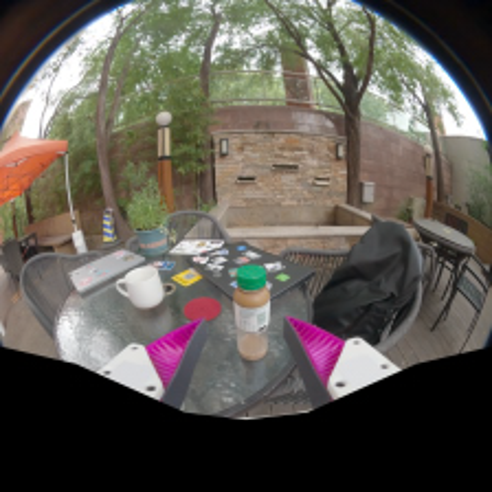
> If you reflected this image in a mirror held along its side edge, would the reflection show the small bottle near [251, 295] to the right or left of the white cup?
[A] right
[B] left
[B] left
> If a text caption were centered exactly between the white cup and the small bottle near [251, 295], on which side of the caption would the white cup be: left or right?
[A] left
[B] right
[A] left
